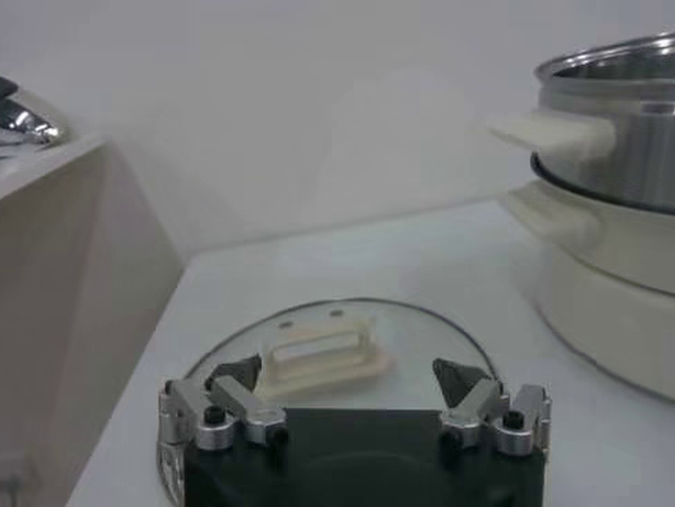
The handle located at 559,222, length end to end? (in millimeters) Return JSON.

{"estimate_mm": 74}

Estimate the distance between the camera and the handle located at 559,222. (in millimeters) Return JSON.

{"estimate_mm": 312}

